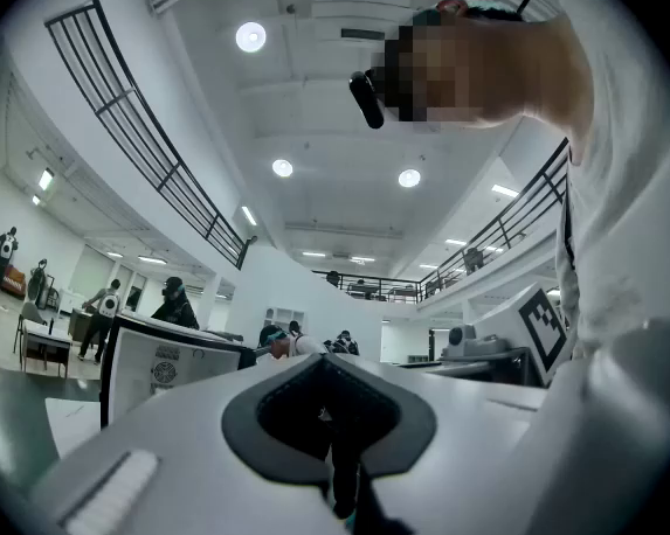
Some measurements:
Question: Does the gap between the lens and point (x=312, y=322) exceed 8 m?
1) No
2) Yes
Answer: 1

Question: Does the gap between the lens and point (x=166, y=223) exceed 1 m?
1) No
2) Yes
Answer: 2

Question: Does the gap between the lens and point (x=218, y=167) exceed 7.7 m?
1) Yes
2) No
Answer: 2

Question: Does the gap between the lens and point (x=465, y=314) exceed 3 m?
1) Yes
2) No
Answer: 1

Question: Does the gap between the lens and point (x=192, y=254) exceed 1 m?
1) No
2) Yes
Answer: 2

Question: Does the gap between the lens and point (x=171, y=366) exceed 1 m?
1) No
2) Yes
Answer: 1

